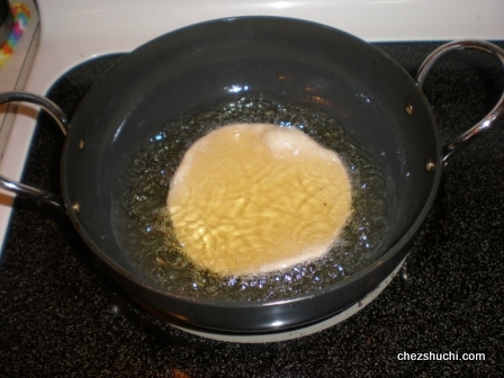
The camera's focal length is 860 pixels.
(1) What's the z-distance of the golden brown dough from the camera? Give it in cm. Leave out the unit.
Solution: 61.8
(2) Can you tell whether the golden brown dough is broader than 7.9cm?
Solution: Yes.
